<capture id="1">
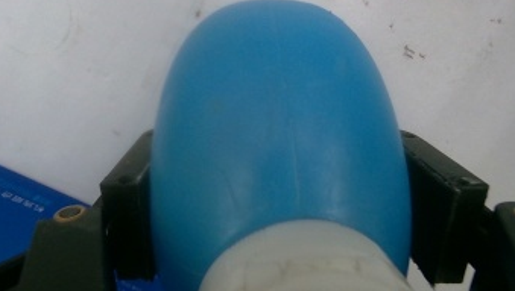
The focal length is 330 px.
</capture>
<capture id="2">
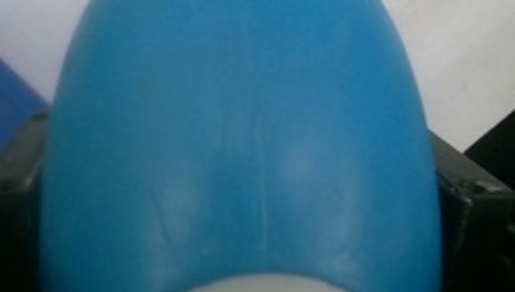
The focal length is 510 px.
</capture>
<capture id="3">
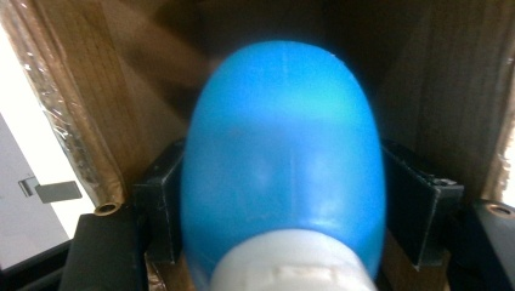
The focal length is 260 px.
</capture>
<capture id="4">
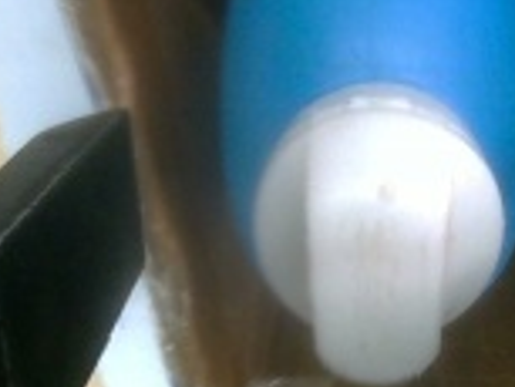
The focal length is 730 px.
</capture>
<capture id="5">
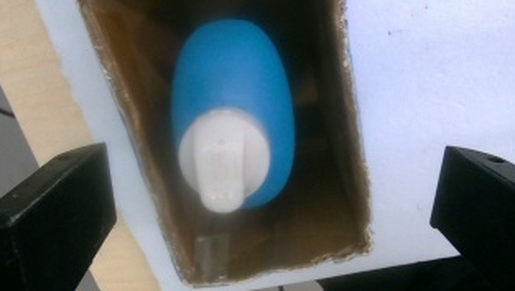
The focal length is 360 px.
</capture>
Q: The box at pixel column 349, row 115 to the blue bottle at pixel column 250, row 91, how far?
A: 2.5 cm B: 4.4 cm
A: B
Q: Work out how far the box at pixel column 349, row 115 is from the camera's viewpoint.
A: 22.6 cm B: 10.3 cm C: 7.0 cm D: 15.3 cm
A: D
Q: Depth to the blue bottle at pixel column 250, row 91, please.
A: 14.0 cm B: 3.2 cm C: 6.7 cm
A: A
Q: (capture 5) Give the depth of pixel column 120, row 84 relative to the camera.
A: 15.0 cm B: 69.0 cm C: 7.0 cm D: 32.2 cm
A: A
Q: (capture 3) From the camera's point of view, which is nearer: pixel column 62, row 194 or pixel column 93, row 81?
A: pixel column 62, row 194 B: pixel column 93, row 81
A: B
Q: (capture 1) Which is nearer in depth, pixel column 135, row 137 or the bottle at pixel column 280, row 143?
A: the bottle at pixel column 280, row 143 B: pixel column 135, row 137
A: A
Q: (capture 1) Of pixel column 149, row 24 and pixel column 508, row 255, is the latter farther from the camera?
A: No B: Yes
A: A
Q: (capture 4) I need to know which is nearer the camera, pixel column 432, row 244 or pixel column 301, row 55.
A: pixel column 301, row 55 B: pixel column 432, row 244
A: B
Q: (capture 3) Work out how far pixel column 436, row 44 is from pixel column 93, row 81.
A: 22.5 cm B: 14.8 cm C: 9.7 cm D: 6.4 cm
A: C
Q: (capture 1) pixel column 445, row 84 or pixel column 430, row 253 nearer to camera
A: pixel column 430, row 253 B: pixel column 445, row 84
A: A
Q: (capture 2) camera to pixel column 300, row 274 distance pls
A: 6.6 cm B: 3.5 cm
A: A
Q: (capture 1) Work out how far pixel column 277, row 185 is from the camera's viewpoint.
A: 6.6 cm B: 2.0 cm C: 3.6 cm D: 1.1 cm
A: A
